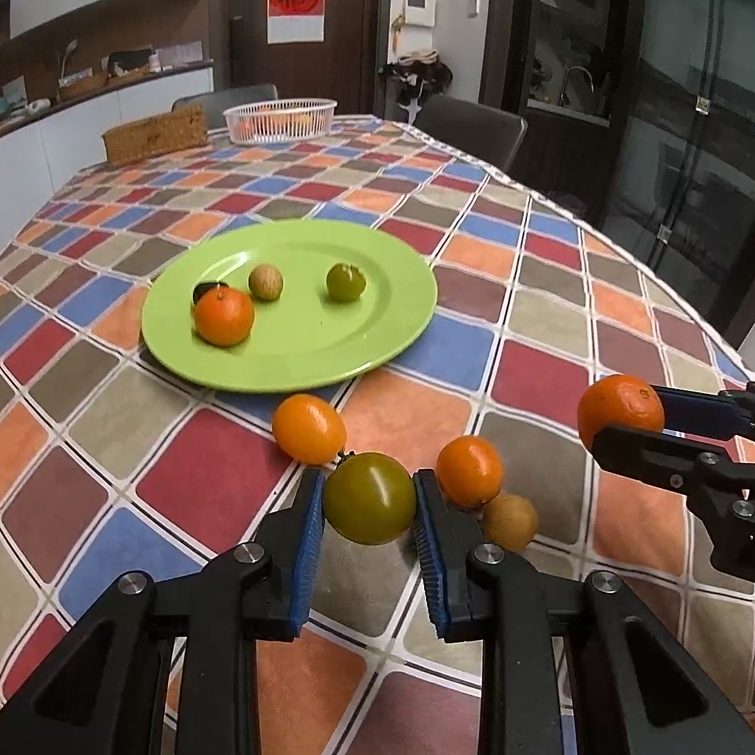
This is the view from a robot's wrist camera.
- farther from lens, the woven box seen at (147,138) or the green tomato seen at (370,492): woven box
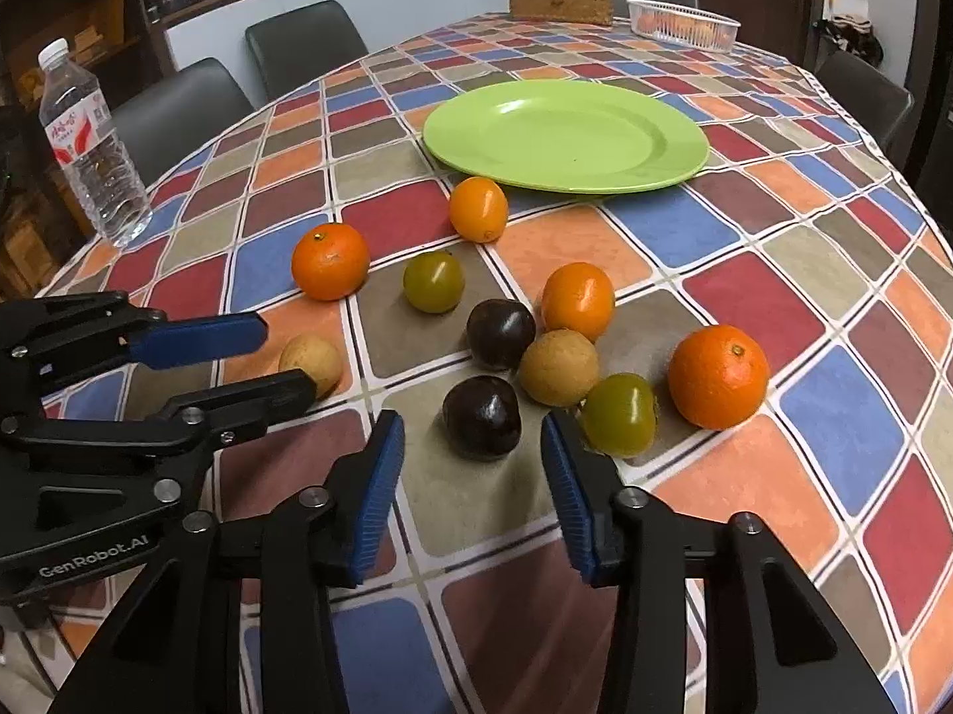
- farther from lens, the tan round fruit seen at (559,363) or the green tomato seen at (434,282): green tomato
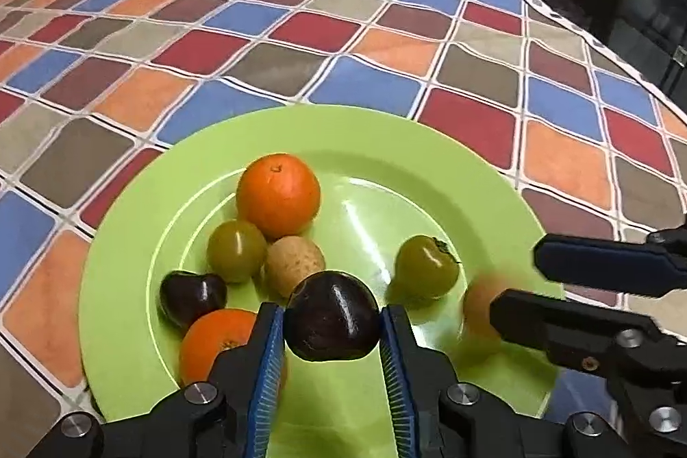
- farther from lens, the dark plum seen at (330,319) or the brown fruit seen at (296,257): brown fruit
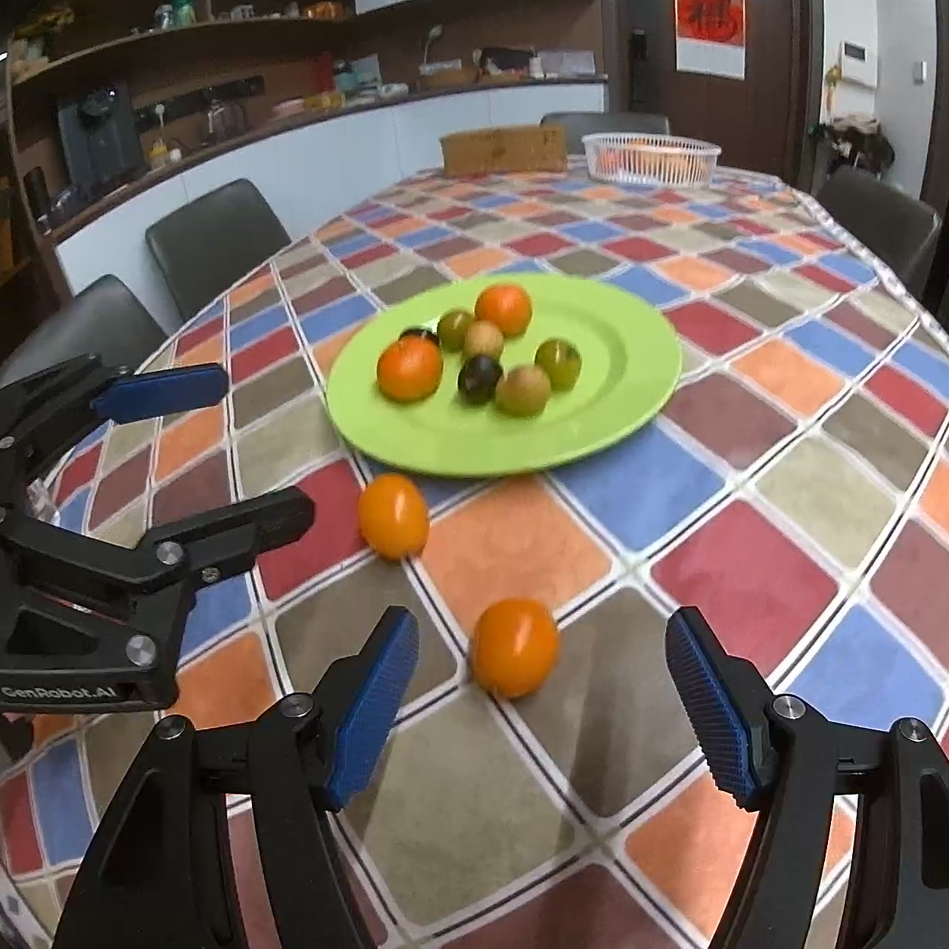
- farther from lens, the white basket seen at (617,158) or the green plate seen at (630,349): white basket
